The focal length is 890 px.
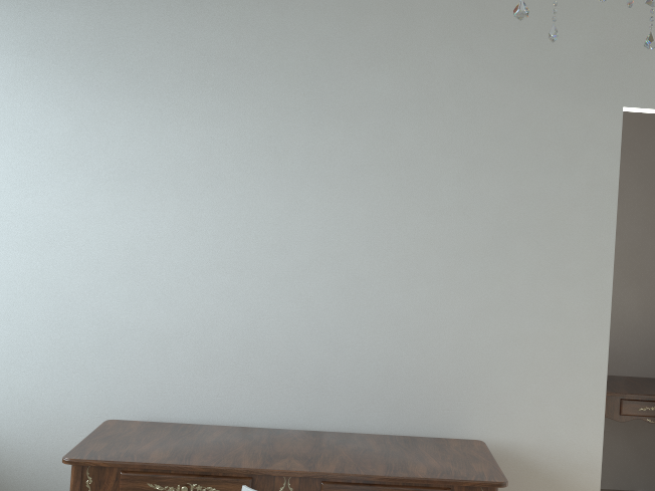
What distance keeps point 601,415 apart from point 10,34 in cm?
277

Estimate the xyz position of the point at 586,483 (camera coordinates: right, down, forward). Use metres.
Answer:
(1.03, 0.95, 3.54)

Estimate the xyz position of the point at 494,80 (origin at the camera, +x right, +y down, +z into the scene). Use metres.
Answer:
(0.67, -0.66, 3.49)

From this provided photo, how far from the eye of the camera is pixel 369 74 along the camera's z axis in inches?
138

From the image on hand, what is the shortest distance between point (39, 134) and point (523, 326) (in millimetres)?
2046

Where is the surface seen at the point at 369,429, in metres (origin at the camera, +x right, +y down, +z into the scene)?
(0.17, 0.72, 3.55)

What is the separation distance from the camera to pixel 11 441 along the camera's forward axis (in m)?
3.59

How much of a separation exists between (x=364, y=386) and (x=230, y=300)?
62 cm

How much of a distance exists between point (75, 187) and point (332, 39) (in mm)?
1157

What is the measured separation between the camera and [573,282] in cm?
351

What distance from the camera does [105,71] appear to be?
3525mm

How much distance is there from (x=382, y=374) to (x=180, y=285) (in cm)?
86

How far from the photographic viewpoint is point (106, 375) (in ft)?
11.7

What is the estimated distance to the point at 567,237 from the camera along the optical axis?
351 cm

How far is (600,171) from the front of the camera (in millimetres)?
3495

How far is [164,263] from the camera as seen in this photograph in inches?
140

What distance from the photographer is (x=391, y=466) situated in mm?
3031

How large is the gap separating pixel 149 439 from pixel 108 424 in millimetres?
257
